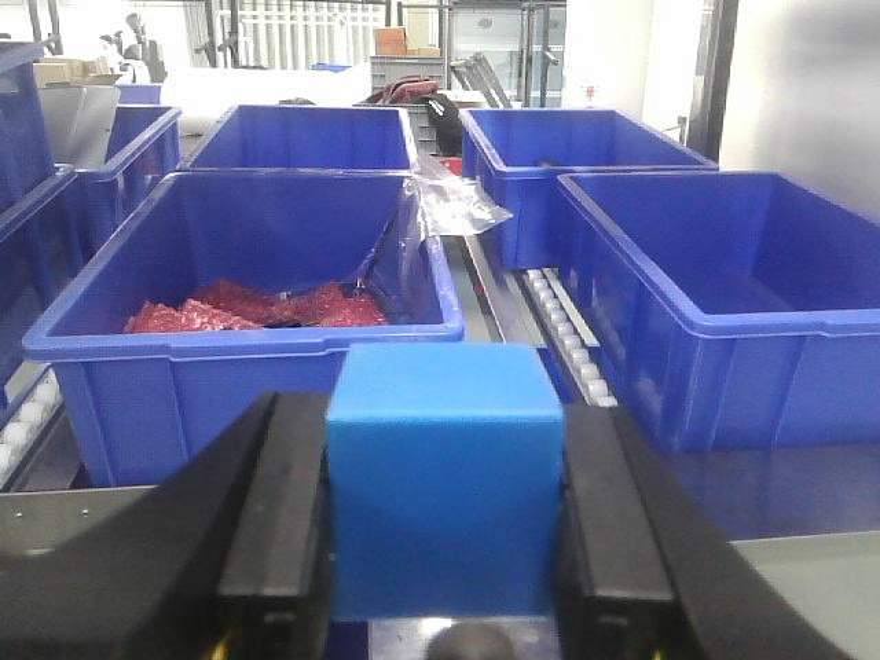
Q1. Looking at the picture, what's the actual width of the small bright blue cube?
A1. 3.2 cm

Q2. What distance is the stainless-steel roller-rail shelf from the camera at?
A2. 88.3 cm

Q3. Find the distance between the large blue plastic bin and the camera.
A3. 54.3 cm

